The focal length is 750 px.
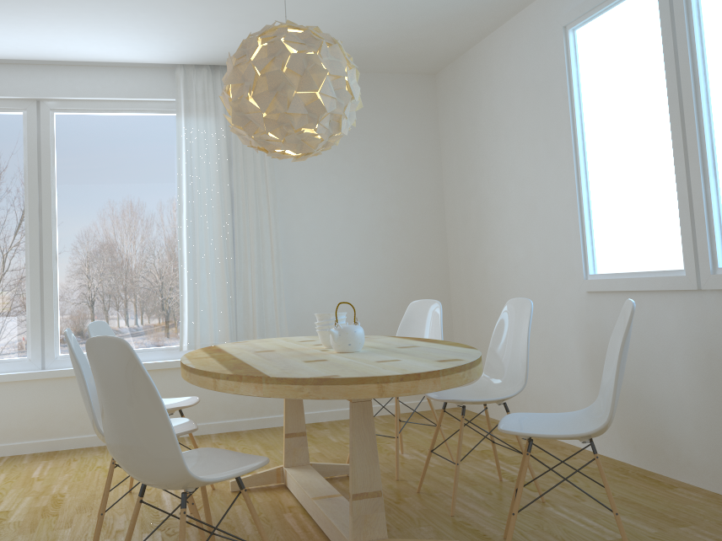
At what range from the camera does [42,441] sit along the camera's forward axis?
513 centimetres

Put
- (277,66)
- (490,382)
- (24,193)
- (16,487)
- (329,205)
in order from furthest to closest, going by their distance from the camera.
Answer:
(329,205), (24,193), (16,487), (490,382), (277,66)

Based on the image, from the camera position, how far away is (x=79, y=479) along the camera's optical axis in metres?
4.31

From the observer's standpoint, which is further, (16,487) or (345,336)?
(16,487)

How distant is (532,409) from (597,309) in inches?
40.7

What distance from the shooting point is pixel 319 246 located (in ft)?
18.9

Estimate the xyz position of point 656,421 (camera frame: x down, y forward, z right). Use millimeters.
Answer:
(740, 3752, 1452)

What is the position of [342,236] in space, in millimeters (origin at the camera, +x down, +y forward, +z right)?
(-267, 5801, -141)

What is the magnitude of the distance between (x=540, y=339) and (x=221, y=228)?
2.36 metres

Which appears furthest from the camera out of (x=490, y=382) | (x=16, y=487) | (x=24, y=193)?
(x=24, y=193)

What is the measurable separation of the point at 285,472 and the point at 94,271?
236cm

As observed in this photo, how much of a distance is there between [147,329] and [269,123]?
2785 millimetres

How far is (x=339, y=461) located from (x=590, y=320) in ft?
5.38

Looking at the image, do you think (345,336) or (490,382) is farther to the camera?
(490,382)

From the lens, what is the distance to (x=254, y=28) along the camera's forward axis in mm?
4730

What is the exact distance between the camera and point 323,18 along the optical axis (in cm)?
464

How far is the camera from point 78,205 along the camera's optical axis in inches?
210

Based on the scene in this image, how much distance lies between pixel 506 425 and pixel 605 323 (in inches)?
62.5

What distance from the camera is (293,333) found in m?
5.66

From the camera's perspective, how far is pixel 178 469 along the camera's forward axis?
211 centimetres

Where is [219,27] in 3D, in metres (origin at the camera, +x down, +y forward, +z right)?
(-1.56, 4.68, -0.91)

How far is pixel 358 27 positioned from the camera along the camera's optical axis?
15.9ft

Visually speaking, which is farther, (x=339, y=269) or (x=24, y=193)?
(x=339, y=269)
